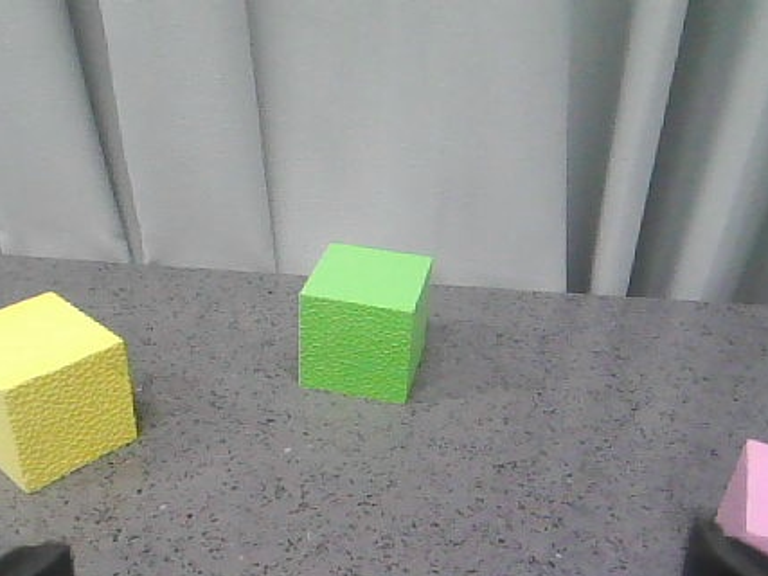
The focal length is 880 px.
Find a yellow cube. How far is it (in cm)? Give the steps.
Pixel: (38, 377)
Edge pixels: (13, 304), (72, 468)
Apparent size = sqrt((72 - 13)^2 + (468 - 304)^2) = 174 px
Real size: about 8.4 cm
Distance from the camera = focal length * real size / apparent size = 880 * 8.4 / 174 = 42.5 cm
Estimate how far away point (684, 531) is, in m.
0.414
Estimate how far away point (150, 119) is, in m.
0.523
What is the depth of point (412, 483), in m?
0.432
